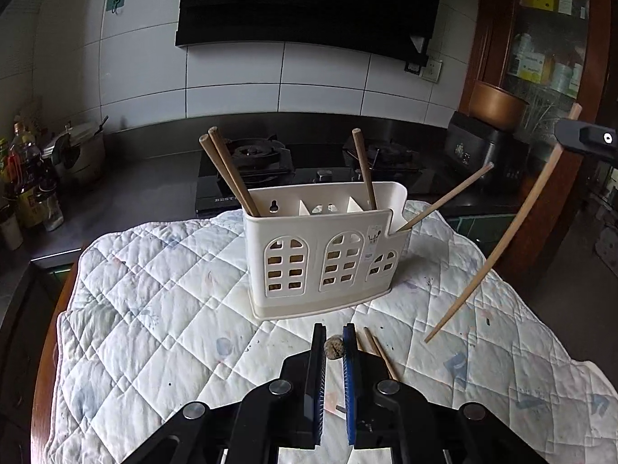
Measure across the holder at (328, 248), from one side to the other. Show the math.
Real size ~ 15.4 cm
Edge pixels: (323, 183), (333, 309)
Size in pixels = sqrt((333 - 323)**2 + (309 - 183)**2) = 126 px
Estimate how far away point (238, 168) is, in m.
0.668
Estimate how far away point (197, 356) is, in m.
0.268
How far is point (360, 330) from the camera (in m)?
0.330
